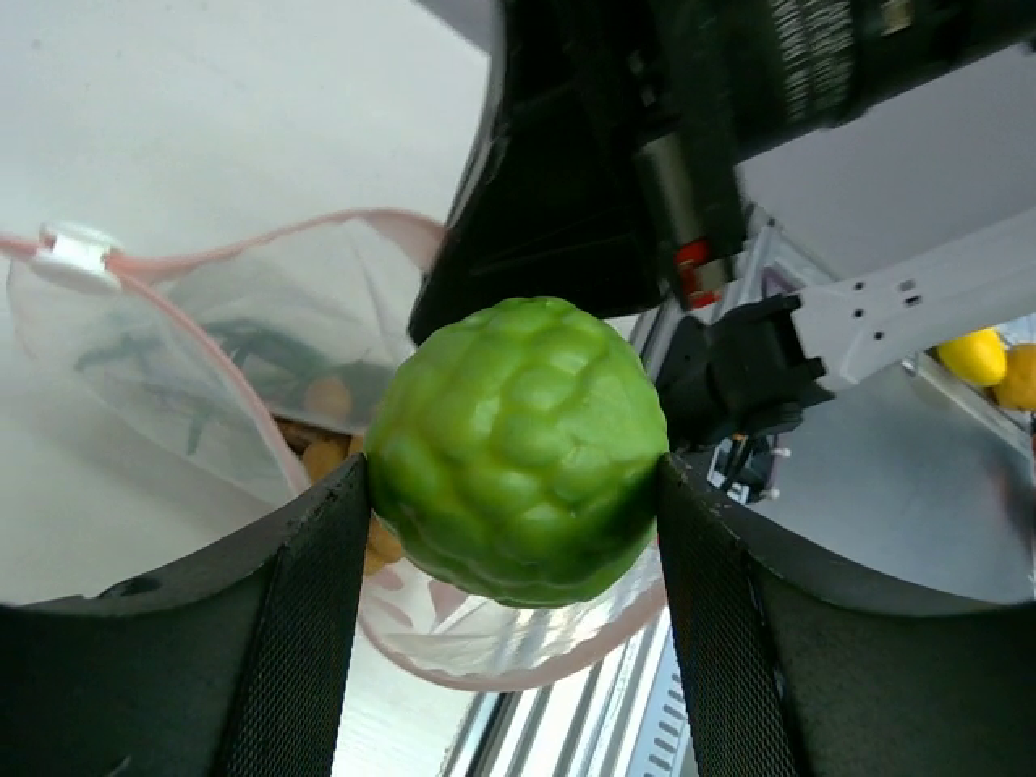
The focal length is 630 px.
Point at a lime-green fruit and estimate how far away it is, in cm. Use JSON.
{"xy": [515, 444], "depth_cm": 12.1}
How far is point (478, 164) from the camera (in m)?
0.17
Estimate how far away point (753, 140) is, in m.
0.15
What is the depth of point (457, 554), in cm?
12.5
